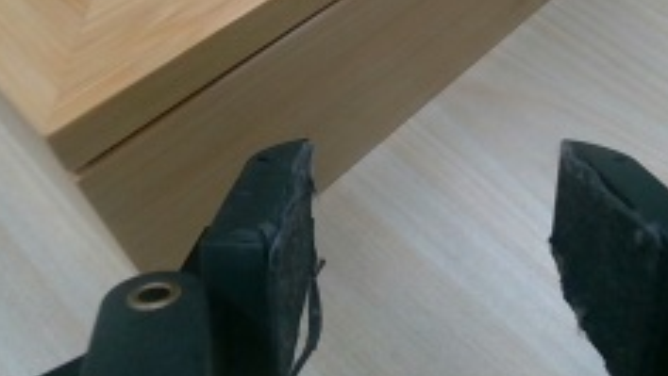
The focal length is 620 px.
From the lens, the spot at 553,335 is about 17.2 centimetres away.
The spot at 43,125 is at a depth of 9.9 centimetres.
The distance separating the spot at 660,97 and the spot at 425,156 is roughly 9.3 centimetres.
